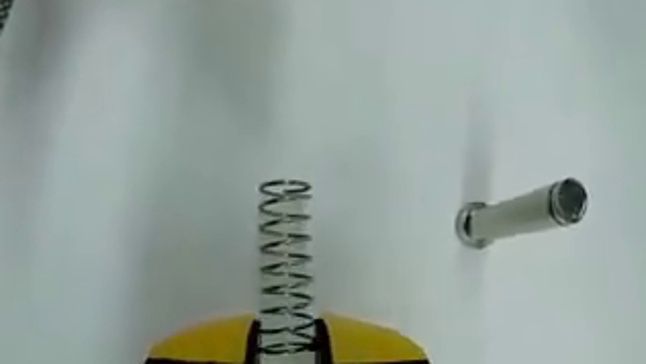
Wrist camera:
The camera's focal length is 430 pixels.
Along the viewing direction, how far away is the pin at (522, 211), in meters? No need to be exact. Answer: About 0.10 meters
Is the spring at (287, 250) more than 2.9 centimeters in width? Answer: No
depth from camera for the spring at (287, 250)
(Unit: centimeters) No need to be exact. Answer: About 14 centimeters
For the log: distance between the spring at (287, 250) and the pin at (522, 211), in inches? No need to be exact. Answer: About 3 inches
